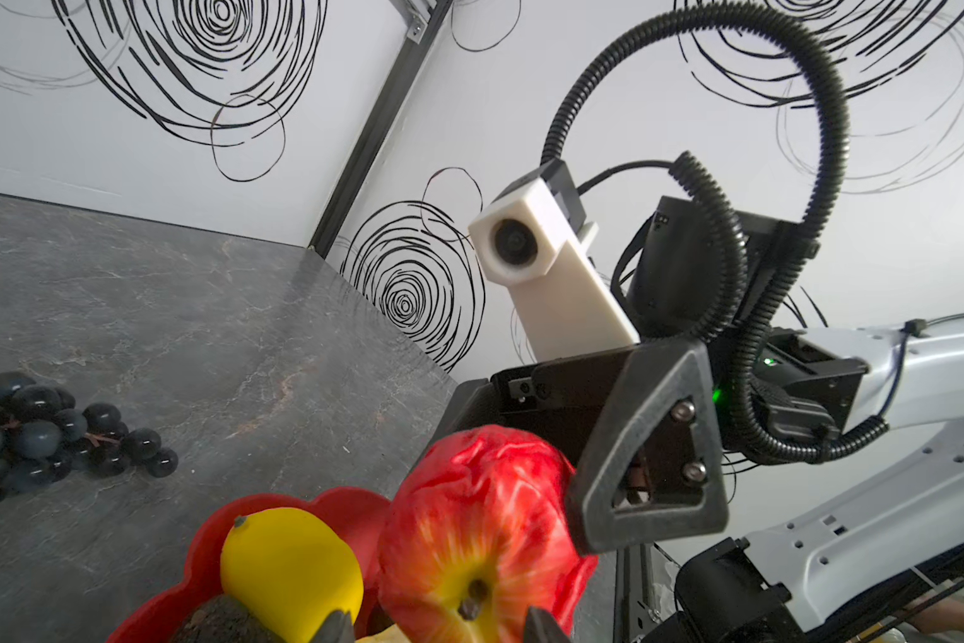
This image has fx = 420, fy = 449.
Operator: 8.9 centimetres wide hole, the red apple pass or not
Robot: Yep
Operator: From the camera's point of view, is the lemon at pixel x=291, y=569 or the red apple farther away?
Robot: The lemon, it's more distant.
